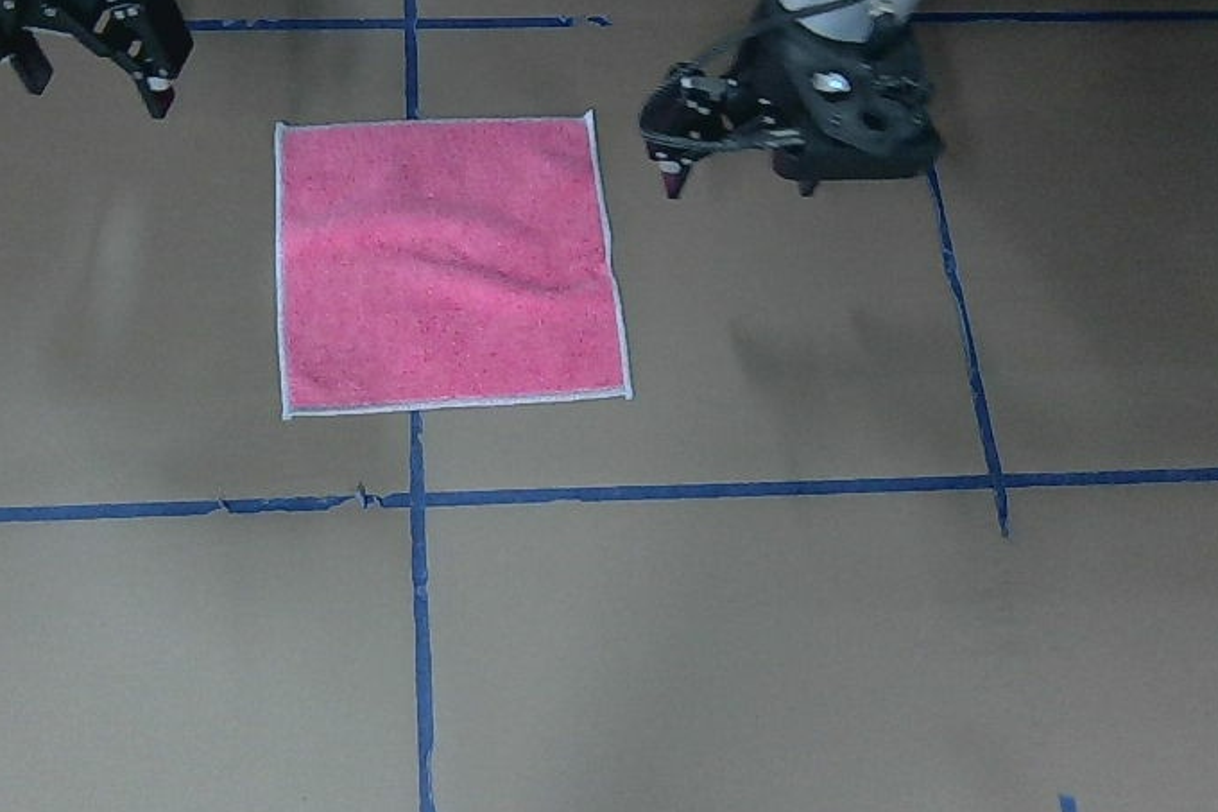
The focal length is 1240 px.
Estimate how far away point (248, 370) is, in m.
0.87
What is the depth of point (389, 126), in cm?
95.1
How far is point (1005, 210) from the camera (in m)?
0.95
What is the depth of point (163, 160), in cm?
93.1
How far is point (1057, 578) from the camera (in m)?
0.83
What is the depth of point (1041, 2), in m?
1.03
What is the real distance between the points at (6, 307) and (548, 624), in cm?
44.3
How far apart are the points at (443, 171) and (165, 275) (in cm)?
21.8
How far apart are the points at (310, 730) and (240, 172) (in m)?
0.41
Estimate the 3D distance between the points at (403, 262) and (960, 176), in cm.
43.9
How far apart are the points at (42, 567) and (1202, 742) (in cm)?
75.5
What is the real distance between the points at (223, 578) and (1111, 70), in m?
0.80
